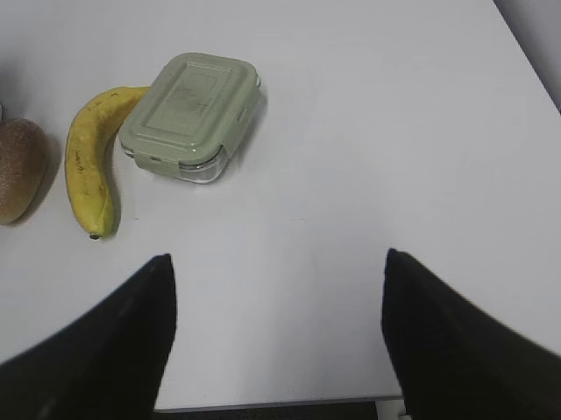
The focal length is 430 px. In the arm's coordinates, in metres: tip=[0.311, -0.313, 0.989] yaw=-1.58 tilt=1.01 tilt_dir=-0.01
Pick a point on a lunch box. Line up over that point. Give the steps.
Lunch box: at (191, 115)
Going straight down, the gripper lands at: (269, 402)
Gap right in the picture ≈ -0.073 m
Gap up in the picture ≈ 0.235 m
Picture right, in the arm's axes = (cos(yaw), sin(yaw)) = (cos(-1.58), sin(-1.58)) = (-0.009, -1.000)
Picture up, in the arm's axes = (-sin(yaw), cos(yaw)) = (1.000, -0.009)
Move = gap right × picture right + gap up × picture up = -0.073 × (-0.009, -1.000) + 0.235 × (1.000, -0.009) = (0.236, 0.071) m
New position = tip + move = (0.311, -0.313) + (0.236, 0.071) = (0.547, -0.242) m
Length of the move = √(0.236² + 0.071²) = 0.246 m
Already lined up (within 0.02 m)? 0.246 ≥ 0.02, so no
